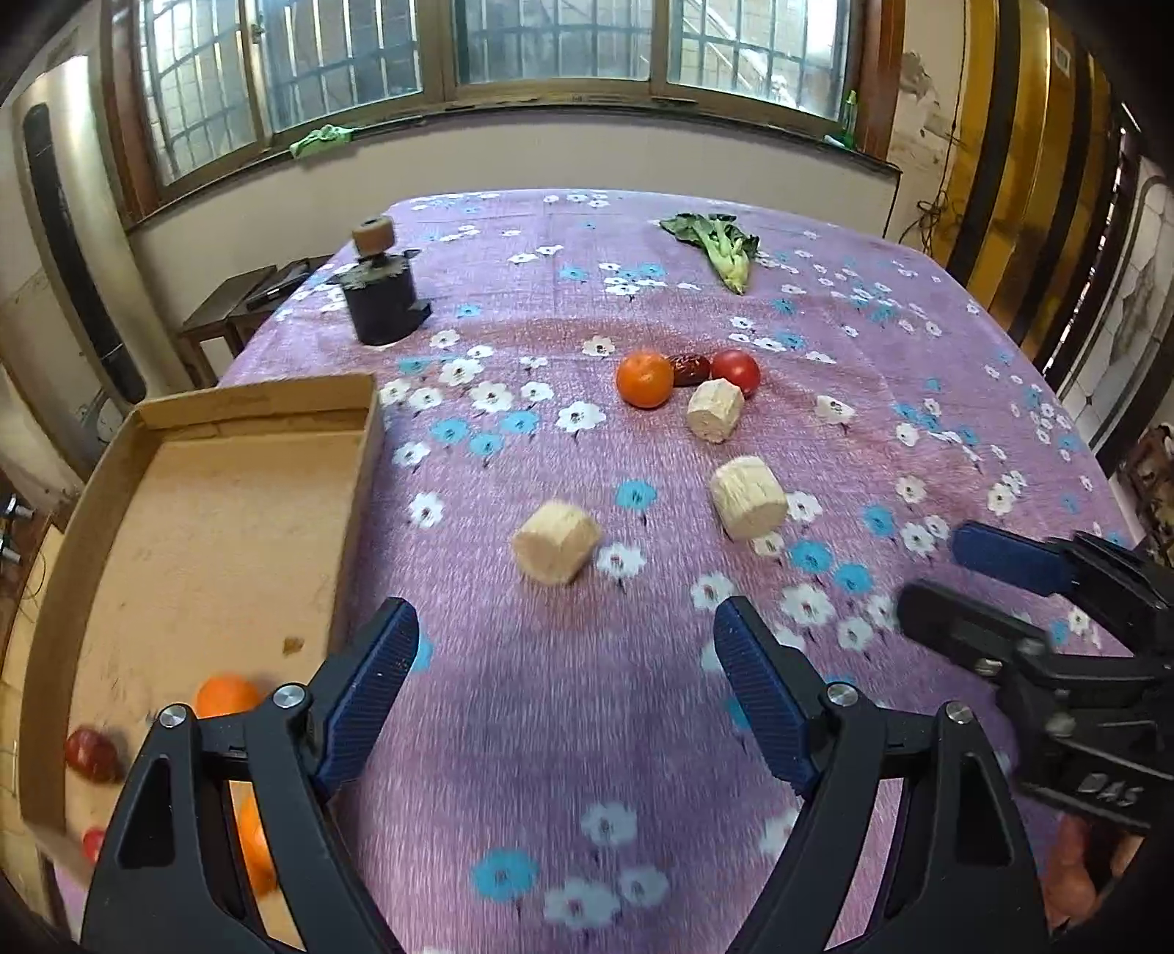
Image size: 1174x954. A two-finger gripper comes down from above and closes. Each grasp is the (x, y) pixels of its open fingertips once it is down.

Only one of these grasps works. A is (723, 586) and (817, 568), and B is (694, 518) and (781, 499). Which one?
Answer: B

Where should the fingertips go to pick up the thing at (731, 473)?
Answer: [[725, 458], [769, 563]]

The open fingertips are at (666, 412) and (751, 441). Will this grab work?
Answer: Yes

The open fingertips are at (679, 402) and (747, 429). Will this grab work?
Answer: Yes

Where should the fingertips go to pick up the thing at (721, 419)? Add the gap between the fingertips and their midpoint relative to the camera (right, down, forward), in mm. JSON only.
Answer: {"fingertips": [[652, 438], [768, 408]], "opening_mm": 82, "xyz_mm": [86, -34, 246]}

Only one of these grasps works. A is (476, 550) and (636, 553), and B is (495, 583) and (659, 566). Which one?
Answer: A

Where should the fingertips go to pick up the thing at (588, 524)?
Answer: [[490, 555], [621, 549]]

